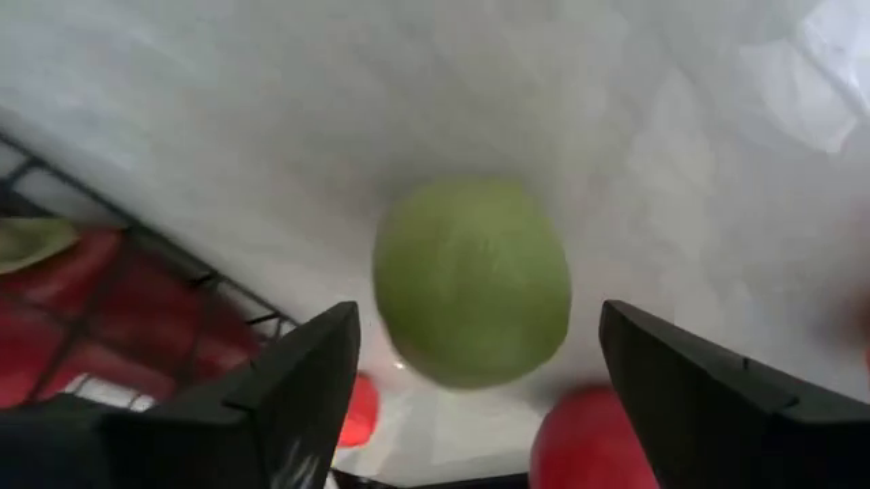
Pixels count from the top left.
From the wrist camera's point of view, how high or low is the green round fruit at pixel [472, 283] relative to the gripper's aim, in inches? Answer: up: 0.8
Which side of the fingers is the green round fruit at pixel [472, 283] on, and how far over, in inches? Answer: left: 0.2
